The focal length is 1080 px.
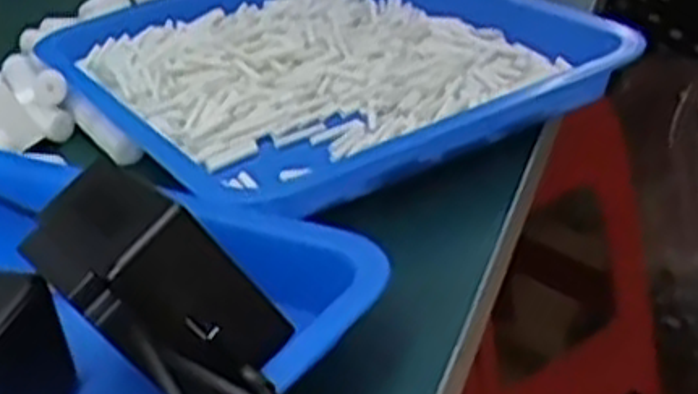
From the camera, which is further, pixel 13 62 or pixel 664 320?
pixel 664 320

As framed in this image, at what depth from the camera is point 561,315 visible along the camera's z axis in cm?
156.0

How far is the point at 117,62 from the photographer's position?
0.677 metres

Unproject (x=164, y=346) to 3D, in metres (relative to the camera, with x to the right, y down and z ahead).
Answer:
(-0.059, 0.047, 0.341)

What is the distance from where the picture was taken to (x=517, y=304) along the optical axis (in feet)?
5.277

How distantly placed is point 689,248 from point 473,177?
3.097ft

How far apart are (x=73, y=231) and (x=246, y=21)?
35.8 centimetres

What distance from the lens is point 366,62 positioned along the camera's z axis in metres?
0.637

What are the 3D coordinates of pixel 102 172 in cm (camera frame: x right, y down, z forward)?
(-9.0, -0.9, 38.9)

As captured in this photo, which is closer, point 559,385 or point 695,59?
point 559,385

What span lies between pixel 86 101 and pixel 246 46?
0.109 m

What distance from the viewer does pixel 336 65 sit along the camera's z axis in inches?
25.22

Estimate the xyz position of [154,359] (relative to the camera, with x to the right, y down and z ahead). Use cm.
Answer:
(-6.1, 5.0, 33.3)

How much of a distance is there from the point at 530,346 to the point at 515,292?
0.082 metres

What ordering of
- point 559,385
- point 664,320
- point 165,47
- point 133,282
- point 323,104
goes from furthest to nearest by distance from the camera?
point 664,320, point 559,385, point 165,47, point 323,104, point 133,282

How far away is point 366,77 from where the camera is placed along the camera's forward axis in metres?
0.622

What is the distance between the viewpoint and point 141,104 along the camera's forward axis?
0.633 m

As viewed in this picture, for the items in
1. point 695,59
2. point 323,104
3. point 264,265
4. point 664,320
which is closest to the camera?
point 264,265

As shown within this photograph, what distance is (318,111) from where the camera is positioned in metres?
0.608

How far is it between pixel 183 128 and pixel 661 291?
41.83 inches

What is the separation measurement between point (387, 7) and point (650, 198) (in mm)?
812

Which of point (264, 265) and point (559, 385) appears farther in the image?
point (559, 385)

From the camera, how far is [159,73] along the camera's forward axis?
0.660 metres
